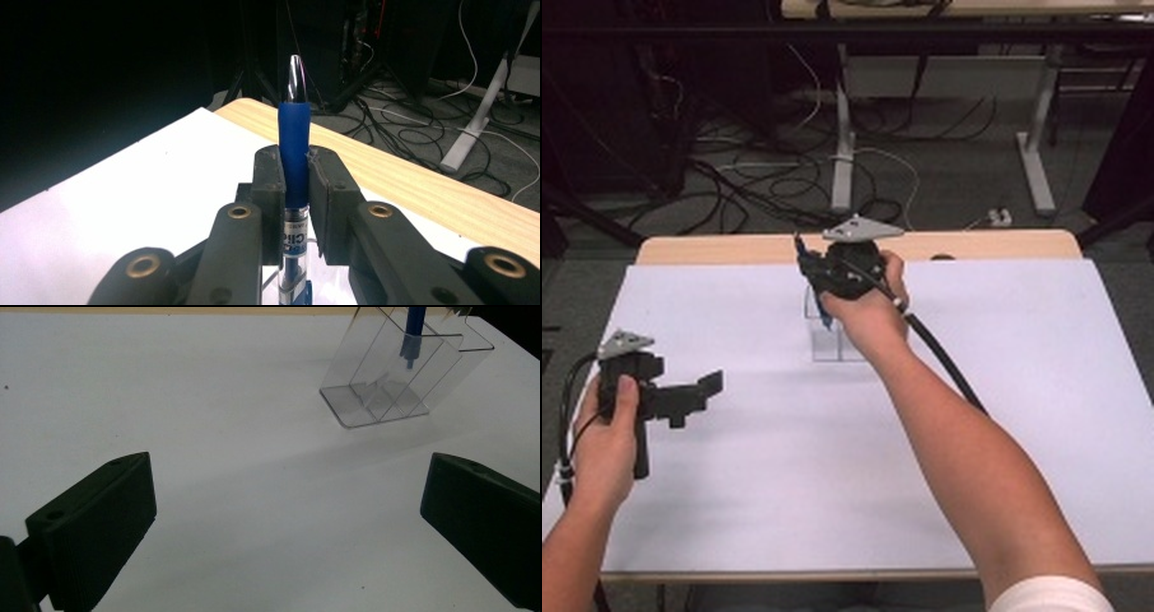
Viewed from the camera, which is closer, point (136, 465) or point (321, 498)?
point (136, 465)

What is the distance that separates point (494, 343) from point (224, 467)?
1.861ft

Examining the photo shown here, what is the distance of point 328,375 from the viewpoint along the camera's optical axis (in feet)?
0.921

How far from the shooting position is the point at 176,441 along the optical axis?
0.218m

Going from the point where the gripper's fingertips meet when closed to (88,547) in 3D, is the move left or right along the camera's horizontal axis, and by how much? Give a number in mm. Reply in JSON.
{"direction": "left", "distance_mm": 51}

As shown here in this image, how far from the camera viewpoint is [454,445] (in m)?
0.298

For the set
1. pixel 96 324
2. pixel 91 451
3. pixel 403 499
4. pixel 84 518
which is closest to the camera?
pixel 84 518

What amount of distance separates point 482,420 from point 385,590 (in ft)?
0.904

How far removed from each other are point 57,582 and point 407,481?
0.258m

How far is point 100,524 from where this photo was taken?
0.066m

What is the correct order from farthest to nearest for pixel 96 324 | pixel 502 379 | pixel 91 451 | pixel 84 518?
pixel 502 379 > pixel 96 324 > pixel 91 451 > pixel 84 518

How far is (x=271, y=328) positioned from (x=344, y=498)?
0.239m

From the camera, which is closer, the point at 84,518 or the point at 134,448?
the point at 84,518

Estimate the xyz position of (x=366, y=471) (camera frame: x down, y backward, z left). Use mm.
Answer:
(11, -247, -86)

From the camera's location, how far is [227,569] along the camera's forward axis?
173mm

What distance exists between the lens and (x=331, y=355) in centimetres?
34.2

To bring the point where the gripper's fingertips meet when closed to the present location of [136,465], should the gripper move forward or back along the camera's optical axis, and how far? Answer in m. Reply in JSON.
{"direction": "back", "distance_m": 0.032}

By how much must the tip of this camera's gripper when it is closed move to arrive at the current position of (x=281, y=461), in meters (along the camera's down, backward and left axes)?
(-0.001, -0.120, 0.000)

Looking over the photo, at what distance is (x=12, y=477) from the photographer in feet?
0.573

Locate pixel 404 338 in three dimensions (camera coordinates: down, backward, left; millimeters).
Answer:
(-87, -197, -96)

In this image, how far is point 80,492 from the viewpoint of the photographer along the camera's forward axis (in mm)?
67

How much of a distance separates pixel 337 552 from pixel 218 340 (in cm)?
25.2

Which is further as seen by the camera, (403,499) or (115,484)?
(403,499)

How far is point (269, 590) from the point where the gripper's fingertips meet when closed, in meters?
0.100

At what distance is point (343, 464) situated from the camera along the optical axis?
0.806 ft

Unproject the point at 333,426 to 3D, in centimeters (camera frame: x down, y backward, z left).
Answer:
(-3.3, -27.1, -6.2)

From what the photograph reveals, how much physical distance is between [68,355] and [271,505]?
0.740 feet
